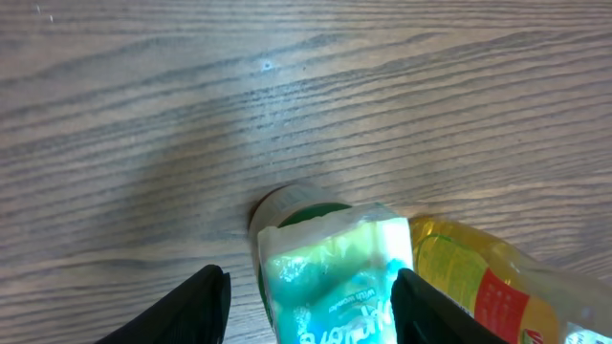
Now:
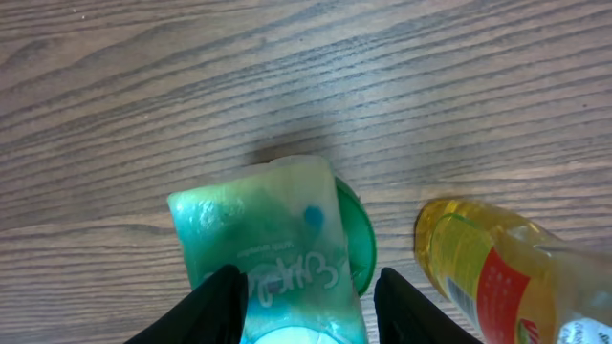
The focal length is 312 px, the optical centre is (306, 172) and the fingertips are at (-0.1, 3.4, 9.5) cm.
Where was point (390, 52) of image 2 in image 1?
[382, 86]
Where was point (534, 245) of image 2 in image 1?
[523, 267]
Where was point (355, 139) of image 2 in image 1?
[350, 166]
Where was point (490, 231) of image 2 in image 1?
[481, 254]
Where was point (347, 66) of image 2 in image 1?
[345, 97]
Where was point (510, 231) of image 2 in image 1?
[500, 255]
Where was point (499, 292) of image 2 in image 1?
[500, 307]
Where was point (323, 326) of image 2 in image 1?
out of view
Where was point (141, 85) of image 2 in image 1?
[126, 104]
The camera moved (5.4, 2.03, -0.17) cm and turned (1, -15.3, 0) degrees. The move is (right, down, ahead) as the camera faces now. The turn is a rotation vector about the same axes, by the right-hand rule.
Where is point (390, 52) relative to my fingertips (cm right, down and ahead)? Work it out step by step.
Same point in image 1: (382, 86)
Lens distortion: small
Without the rotation = (382, 86) rotated by (-1, 15.3, 0) degrees = (478, 83)
Parallax in x = 478 - 390 = 88 px
Pixels from centre = 478 - 306 = 172 px
Depth = (focal length * move right - pixels from centre * move ahead) / parallax = (312 * 5.4 - 172 * (-0.17)) / 88 = (1684.8 - (-29.24)) / 88 = 1714.04 / 88 = 19.5 cm
Right of the camera = (x - centre x) * depth / focal length = (390 - 306) * 19.5 / 312 = 5.2 cm
Down from the camera = (y - centre y) * depth / focal length = (52 - 172) * 19.5 / 312 = -7.5 cm
From the fingertips = (right, down, depth) - fingertips = (5.2, -7.5, 19.5) - (-0.1, 3.4, 9.5) = (5.3, -10.9, 10.0) cm
Would the fingertips close on that exact spot? no
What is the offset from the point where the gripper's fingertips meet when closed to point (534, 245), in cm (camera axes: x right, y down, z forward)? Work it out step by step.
Same point in image 1: (523, 267)
Lens distortion: small
Without the rotation = (523, 267) rotated by (-1, 15.3, 0) degrees = (682, 301)
Parallax in x = 682 - 534 = 148 px
Pixels from centre = 682 - 306 = 376 px
Depth = (focal length * move right - pixels from centre * move ahead) / parallax = (312 * 5.4 - 376 * (-0.17)) / 148 = (1684.8 - (-63.92)) / 148 = 1748.72 / 148 = 11.8 cm
Right of the camera = (x - centre x) * depth / focal length = (534 - 306) * 11.8 / 312 = 8.6 cm
Down from the camera = (y - centre y) * depth / focal length = (245 - 172) * 11.8 / 312 = 2.8 cm
From the fingertips = (right, down, depth) - fingertips = (8.6, 2.8, 11.8) - (-0.1, 3.4, 9.5) = (8.7, -0.6, 2.3) cm
Would the fingertips close on that exact spot? no
